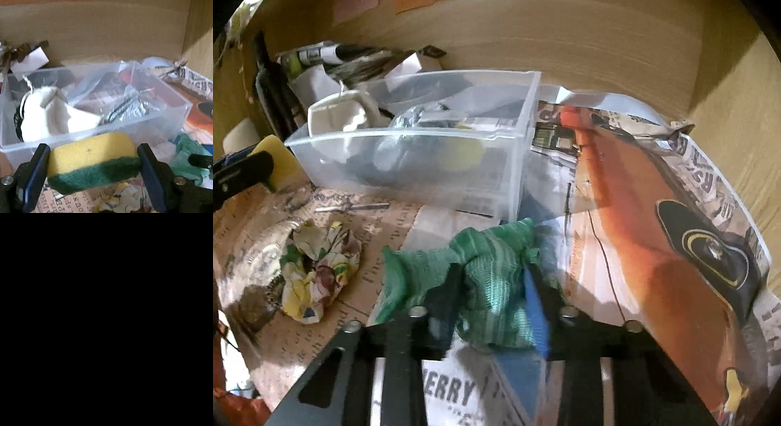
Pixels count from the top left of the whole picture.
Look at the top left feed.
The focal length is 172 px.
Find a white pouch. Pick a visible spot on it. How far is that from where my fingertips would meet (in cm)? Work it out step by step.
Where the fingertips would meet: at (93, 148), depth ~ 13.1 cm
White pouch: at (50, 116), depth ~ 17.6 cm
Forward = object depth - fingertip depth = 17.6 - 13.1 = 4.5 cm
Right of the fingertips ~ -4.6 cm
Down from the fingertips ~ -2.2 cm
Straight-line distance = sqrt(forward**2 + right**2 + down**2) = sqrt(4.5**2 + (-4.6)**2 + (-2.2)**2) = 6.8 cm
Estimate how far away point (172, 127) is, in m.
0.243
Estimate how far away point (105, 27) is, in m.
0.389
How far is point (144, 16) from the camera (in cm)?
40.0
